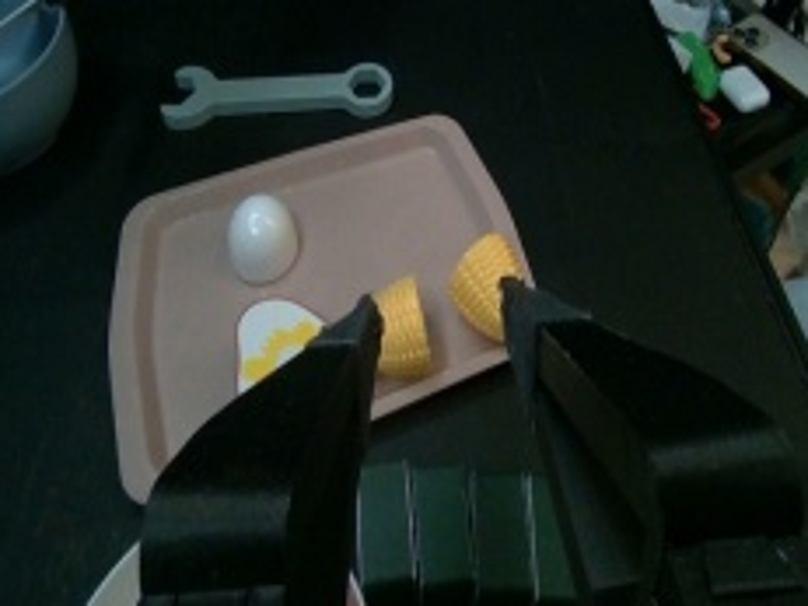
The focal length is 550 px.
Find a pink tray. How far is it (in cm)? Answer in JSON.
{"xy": [194, 303], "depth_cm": 30.4}
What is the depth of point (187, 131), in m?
0.38
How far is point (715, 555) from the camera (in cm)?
7.0
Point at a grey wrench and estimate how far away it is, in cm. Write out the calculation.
Position in the image: (281, 92)
Edge pixels: (183, 98), (393, 93)
Size in pixels = √((393 − 183)² + (98 − 93)²) = 210 px
Actual size ≈ 14.8 cm
Distance from the camera = focal length × actual size ÷ size in pixels = 550 × 14.8 ÷ 210 = 38.8 cm
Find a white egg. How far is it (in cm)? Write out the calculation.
Position in the image: (260, 225)
Edge pixels: (227, 250), (294, 228)
Size in pixels = √((294 − 227)² + (250 − 228)²) = 71 px
Actual size ≈ 3.8 cm
Distance from the camera = focal length × actual size ÷ size in pixels = 550 × 3.8 ÷ 71 = 29.4 cm
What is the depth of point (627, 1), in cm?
49.0
